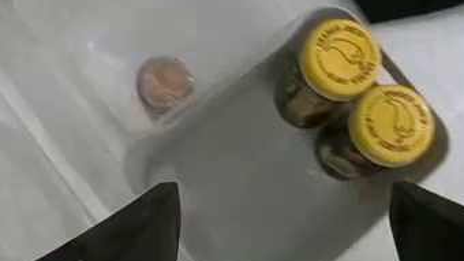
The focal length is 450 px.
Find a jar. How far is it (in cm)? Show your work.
Pixel: (374, 141)
Opposite edges: (352, 108), (400, 166)
Span in pixels = sqrt((400 - 352)^2 + (166 - 108)^2) = 75 px
Actual span: about 4.4 cm
Distance from the camera = focal length * actual span / span in pixels = 450 * 4.4 / 75 = 26.4 cm
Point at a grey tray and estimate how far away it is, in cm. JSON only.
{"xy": [274, 217], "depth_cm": 35.3}
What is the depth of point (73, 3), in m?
0.38
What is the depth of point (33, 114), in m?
0.35
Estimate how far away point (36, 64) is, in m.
0.36
